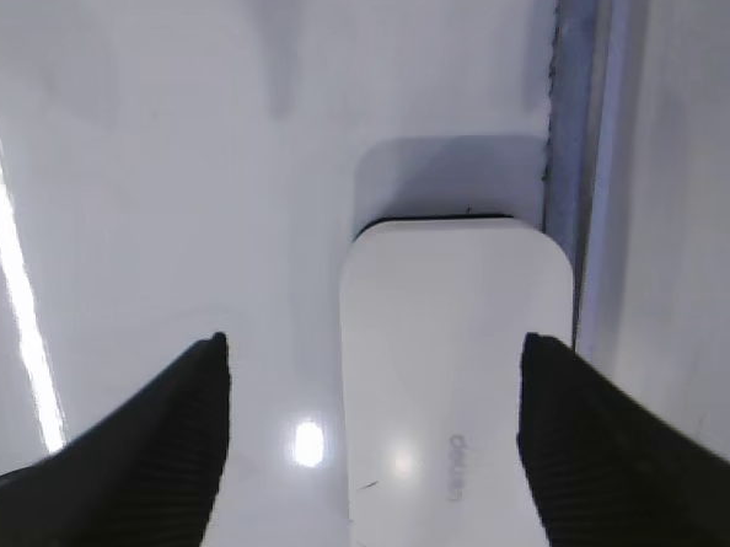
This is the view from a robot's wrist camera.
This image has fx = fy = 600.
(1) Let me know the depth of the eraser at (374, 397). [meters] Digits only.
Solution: 0.182
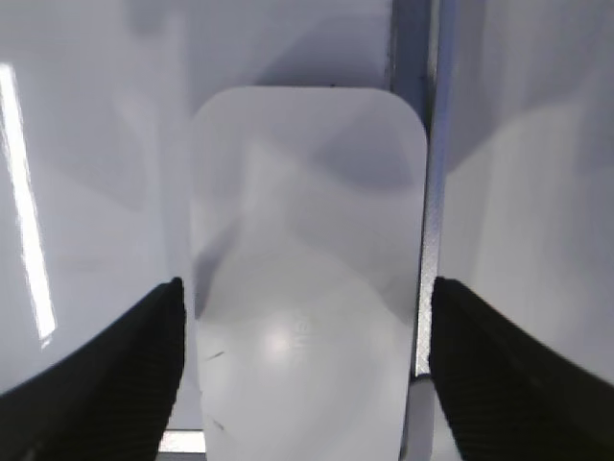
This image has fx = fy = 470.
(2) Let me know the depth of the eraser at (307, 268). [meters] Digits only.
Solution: 0.131
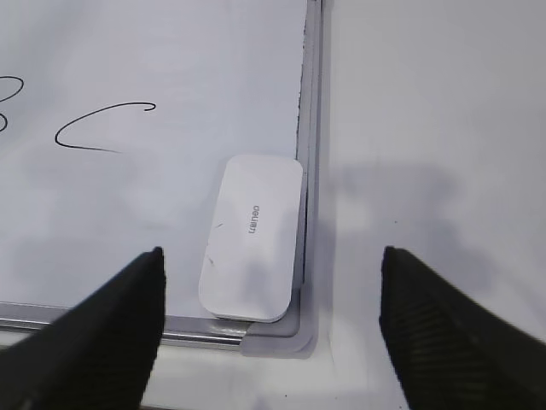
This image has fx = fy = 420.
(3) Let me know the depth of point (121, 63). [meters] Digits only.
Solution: 0.453
